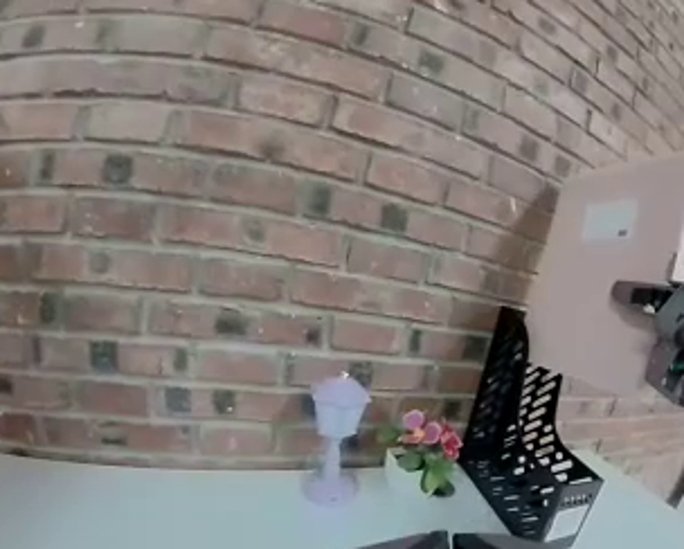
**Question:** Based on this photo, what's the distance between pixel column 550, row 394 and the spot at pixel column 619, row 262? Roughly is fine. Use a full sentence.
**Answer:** Measured in 3D, the distance from pixel column 550, row 394 to the spot at pixel column 619, row 262 is 23 centimetres.

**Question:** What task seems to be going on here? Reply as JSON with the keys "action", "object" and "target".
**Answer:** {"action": "insert", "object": "flat pinkish-beige item", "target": "black perforated file holder"}

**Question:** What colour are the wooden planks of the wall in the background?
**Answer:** Not planks; it's reddish-brown brick.

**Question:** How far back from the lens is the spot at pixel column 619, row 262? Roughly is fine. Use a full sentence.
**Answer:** The distance between the camera and the spot at pixel column 619, row 262 comes out to 35 centimetres.

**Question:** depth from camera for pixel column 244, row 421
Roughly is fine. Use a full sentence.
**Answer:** The distance from the camera to pixel column 244, row 421 is 47 centimetres.

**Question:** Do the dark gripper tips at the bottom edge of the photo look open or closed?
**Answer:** They look closed, or very nearly so.

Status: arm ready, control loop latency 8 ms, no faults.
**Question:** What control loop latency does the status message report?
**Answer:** The reported control loop latency is 8 ms.

